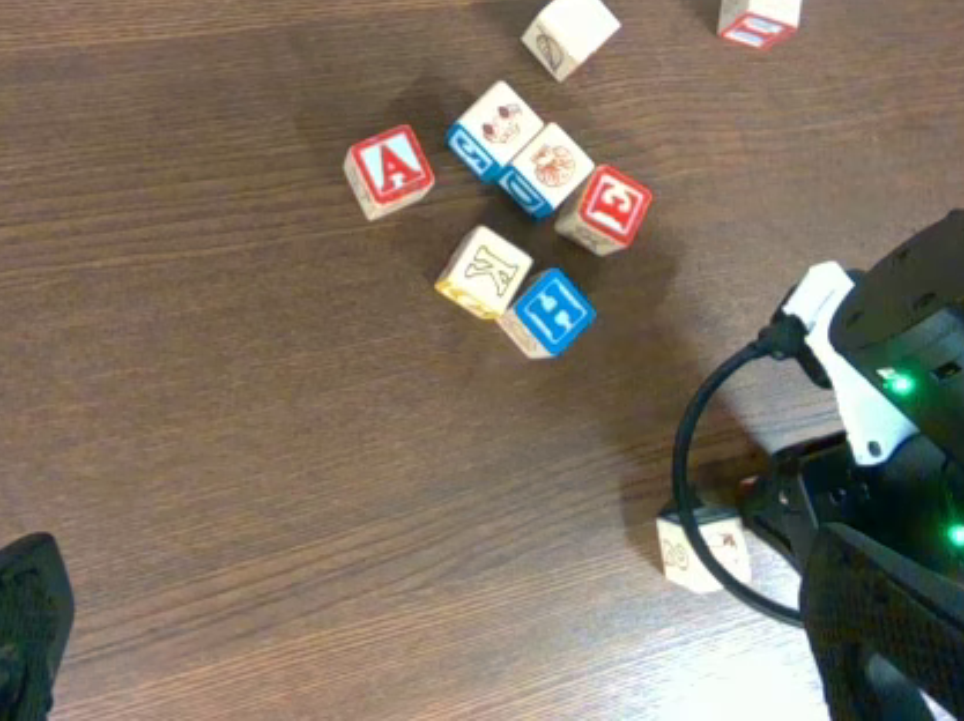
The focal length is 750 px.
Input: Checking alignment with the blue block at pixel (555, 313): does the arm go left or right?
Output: Right.
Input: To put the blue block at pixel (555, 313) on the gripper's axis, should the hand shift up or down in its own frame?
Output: Down.
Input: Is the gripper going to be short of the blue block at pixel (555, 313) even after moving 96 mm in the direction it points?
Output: Yes.
